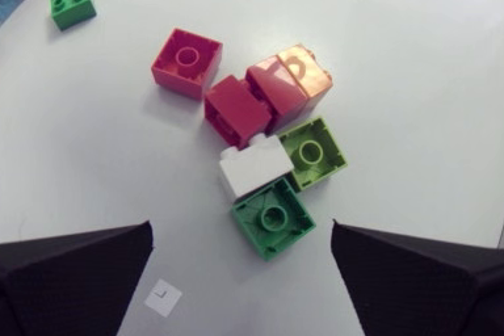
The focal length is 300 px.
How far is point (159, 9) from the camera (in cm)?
19.5
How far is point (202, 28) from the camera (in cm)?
19.4
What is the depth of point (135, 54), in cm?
18.4
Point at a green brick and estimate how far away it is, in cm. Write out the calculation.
Location: (310, 145)
Edge pixels: (297, 128), (322, 178)
Apparent size = sqrt((322 - 297)**2 + (178 - 128)**2) = 56 px
Physical size ~ 3.2 cm
Depth = focal length * physical size / apparent size = 300 * 3.2 / 56 = 17.1 cm
